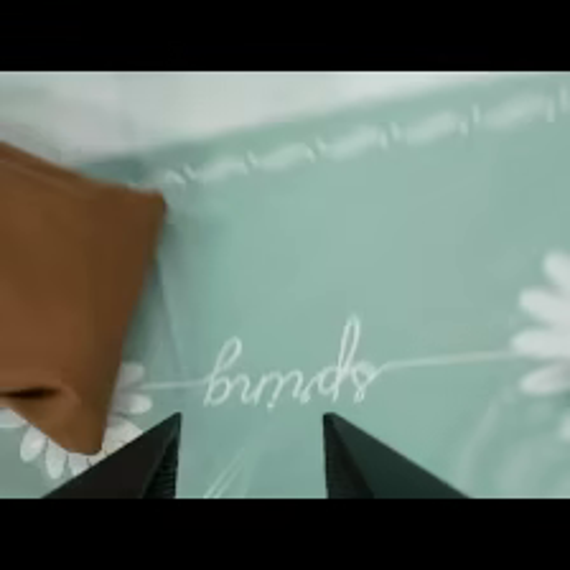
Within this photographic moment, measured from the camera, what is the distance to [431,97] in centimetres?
28.3

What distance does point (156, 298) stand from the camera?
13.69 inches

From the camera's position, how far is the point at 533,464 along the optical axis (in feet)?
0.958

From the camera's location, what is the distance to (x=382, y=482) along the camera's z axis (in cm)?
14.0

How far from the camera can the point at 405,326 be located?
0.302 m

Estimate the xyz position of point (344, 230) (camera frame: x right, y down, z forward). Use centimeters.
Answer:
(5.1, -4.5, 30.5)

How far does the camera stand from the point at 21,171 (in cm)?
32.2

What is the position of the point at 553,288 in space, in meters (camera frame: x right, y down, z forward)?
(0.144, -0.013, 0.275)

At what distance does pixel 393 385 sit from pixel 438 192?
4.01 inches

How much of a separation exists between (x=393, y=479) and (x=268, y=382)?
7.64 inches

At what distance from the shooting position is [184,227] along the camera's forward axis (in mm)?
334

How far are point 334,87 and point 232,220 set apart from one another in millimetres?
86

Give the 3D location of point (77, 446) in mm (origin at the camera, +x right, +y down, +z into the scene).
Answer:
(-101, 78, 348)

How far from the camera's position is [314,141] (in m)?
0.304

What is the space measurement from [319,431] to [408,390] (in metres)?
0.056

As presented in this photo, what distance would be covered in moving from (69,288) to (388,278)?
169 millimetres

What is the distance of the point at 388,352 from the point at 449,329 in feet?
0.108

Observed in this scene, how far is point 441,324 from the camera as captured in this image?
11.62 inches
